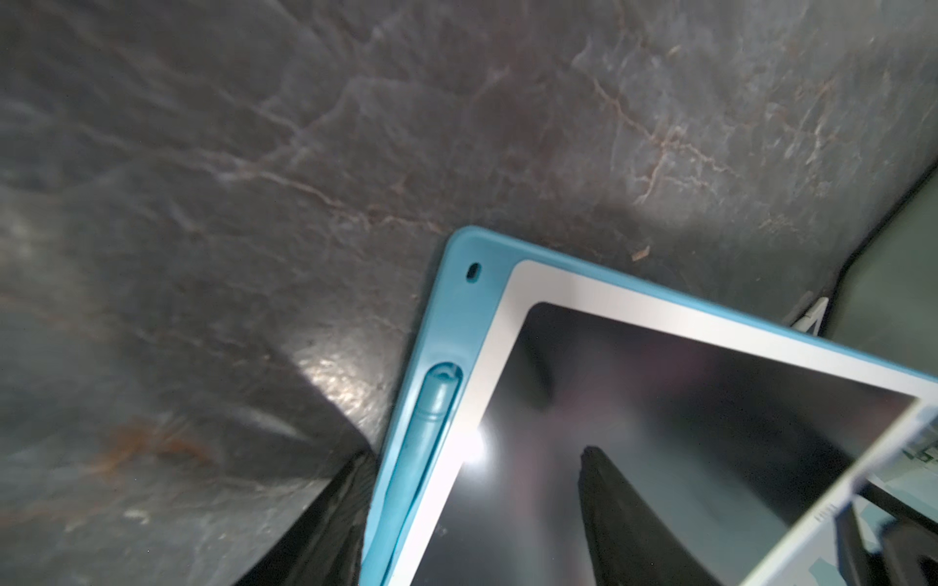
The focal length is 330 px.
Operator: does the gripper need to shift left to line up with the white-framed tablet near 564,289
Robot: No
Operator: Along the approach axis only, how far from the fingertips to the white-framed tablet near 564,289?
Robot: 0.5 inches
Operator: Looking through the wrist camera, do I go up or down to face the white-framed tablet near 564,289 head-on?
Robot: Up
